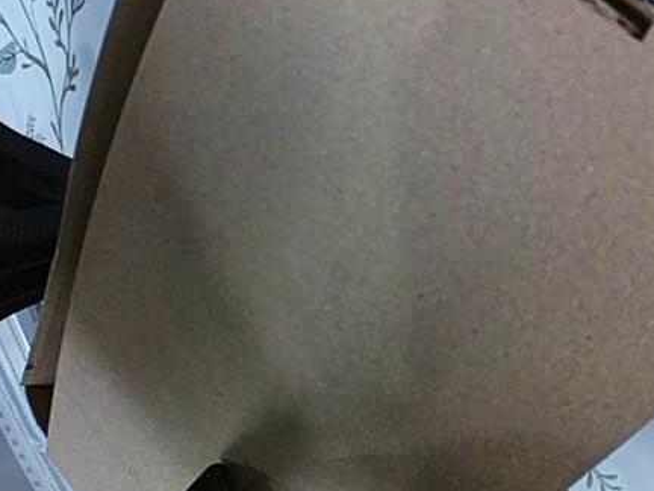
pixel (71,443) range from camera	129 millimeters
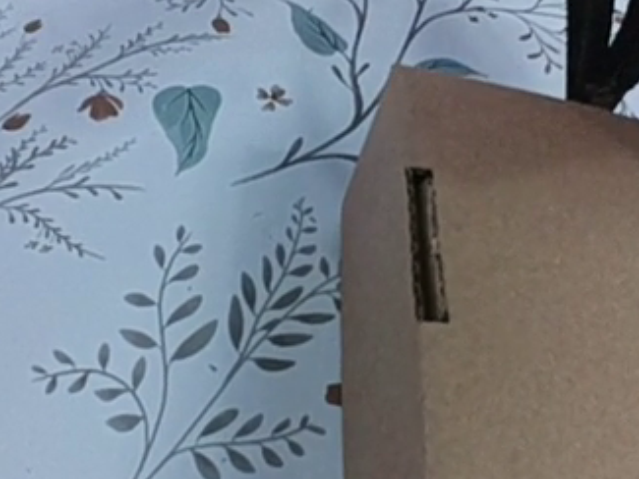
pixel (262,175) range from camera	175 millimeters
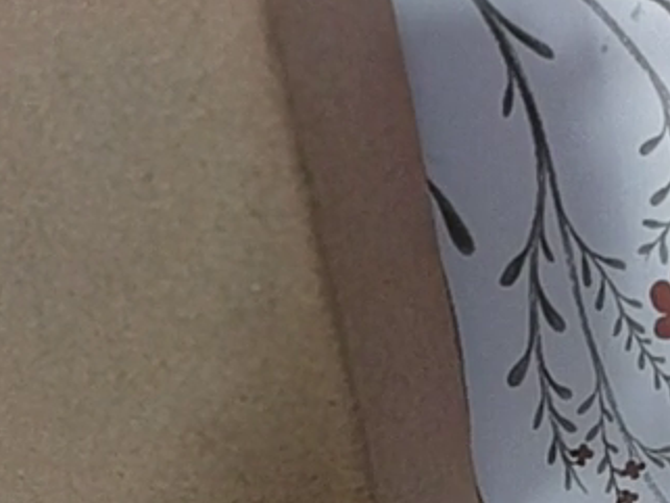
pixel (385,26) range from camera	99 millimeters
